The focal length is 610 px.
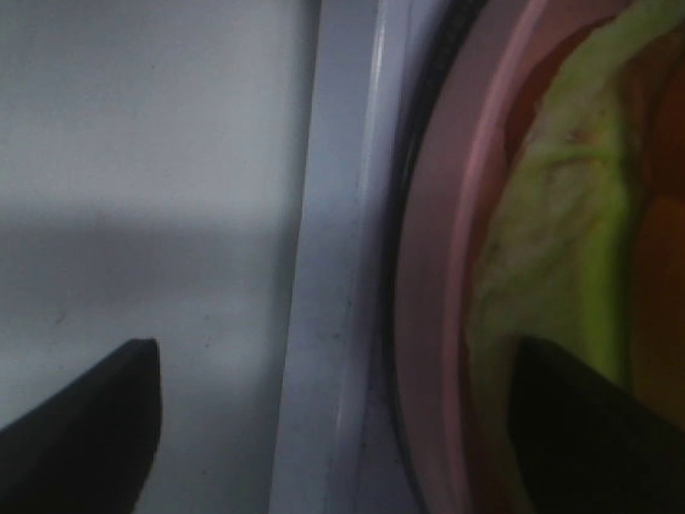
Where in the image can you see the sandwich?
(563, 236)

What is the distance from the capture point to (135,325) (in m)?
0.172

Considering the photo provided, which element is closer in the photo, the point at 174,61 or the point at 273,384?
the point at 174,61

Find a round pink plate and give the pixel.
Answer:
(438, 322)

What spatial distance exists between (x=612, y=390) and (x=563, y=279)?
32 millimetres

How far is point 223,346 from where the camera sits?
7.30 inches

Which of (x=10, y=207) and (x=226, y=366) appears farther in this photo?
(x=226, y=366)

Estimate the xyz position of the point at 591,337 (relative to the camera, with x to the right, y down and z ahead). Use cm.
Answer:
(5.0, 1.6, 12.5)

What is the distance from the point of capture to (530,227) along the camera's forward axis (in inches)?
4.86

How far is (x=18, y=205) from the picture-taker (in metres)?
0.153

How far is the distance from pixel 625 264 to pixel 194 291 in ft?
0.376

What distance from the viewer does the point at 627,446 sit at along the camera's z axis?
0.083 m

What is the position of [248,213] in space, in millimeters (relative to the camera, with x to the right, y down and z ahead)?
(-29, -13, 183)

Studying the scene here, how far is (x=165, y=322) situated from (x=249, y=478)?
0.193 ft

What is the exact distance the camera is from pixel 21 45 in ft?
0.484

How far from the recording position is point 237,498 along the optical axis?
0.196 metres

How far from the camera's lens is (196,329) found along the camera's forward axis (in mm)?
181

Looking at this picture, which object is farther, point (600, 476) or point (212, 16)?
point (212, 16)

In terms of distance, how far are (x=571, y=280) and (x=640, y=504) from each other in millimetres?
53
